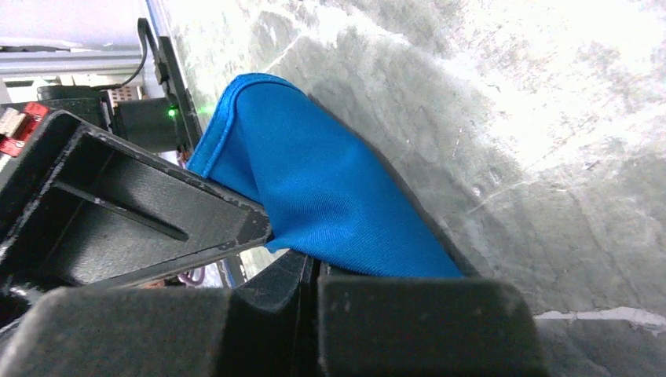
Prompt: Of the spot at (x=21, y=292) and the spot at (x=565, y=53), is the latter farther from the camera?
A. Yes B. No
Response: B. No

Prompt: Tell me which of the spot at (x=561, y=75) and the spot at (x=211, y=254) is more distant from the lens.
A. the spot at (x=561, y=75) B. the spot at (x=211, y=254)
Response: B. the spot at (x=211, y=254)

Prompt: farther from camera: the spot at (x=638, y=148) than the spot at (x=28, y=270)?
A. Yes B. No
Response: B. No

